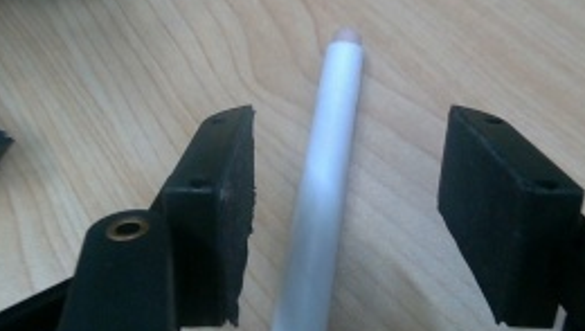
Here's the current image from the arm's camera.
Question: Depth reading at the spot at (x=93, y=181)?
A: 5.8 inches
B: 2.8 inches
Answer: A

Question: Would you say the spot at (x=426, y=124) sits under 10 inches away from the camera?
A: No
B: Yes
Answer: B

Question: The spot at (x=37, y=251) and the spot at (x=394, y=37): which of them is farther from the lens?
A: the spot at (x=37, y=251)
B: the spot at (x=394, y=37)
Answer: B

Question: Estimate how far from the lens the spot at (x=127, y=233) is.
A: 2.8 inches
B: 4.0 inches
Answer: A

Question: Could you estimate how far the spot at (x=280, y=52) is from the camera?
A: 17.6 inches
B: 10.9 inches
C: 6.8 inches
Answer: C

Question: Roughly how far is the spot at (x=394, y=37) from the spot at (x=39, y=109) in the actual scene?
A: 9.9 inches
B: 14.0 inches
C: 4.9 inches
D: 7.0 inches
Answer: C

